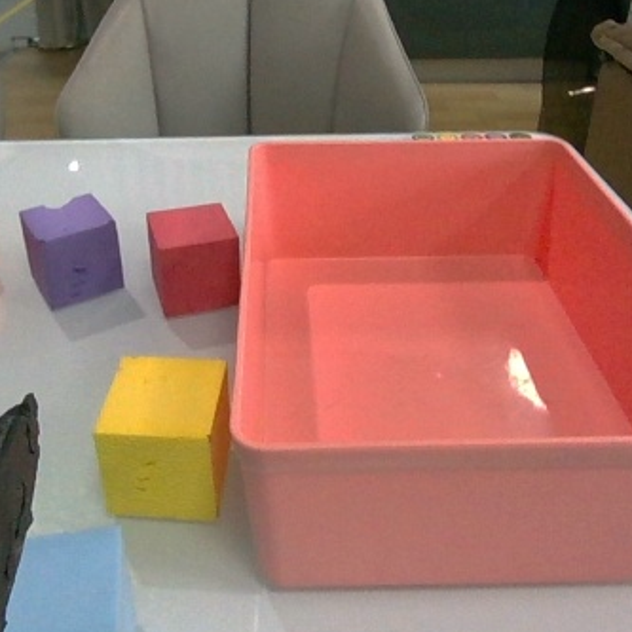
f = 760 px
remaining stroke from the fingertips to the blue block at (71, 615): 10.0 cm.
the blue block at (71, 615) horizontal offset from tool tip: Left: 8.0 cm.
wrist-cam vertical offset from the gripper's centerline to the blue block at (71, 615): Down: 19.5 cm.
